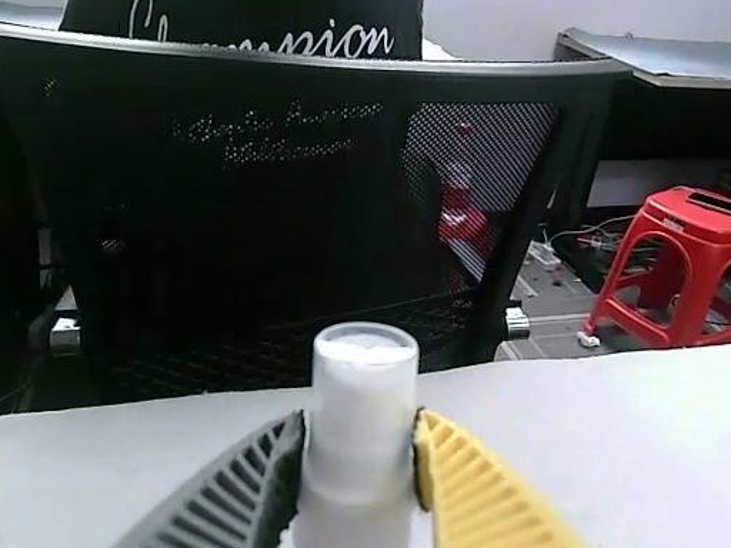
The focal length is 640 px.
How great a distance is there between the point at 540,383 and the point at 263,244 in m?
0.275

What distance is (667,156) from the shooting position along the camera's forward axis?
225.0 centimetres

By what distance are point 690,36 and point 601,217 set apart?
65.6 cm

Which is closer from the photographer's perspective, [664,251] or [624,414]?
[624,414]

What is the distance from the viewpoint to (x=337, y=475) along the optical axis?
0.118m

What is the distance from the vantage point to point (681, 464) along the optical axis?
0.413 m

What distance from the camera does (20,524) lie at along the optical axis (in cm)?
34.0

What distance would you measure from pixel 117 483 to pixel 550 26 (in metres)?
2.091

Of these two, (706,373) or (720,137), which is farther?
(720,137)

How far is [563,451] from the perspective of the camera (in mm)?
414

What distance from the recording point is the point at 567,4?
2071mm

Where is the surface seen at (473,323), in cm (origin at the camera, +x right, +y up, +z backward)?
(11.9, -5.4, -70.8)

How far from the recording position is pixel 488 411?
1.445 feet

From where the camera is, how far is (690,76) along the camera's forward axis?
1.770 meters

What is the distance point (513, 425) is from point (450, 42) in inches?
73.08

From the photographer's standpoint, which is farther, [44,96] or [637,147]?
[637,147]

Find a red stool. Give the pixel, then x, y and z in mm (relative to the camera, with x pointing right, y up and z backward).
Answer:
(693, 261), at (836, 31, -1644)

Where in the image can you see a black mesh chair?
[259,197]

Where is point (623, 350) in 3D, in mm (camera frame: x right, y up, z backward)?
(728, -216, -1810)
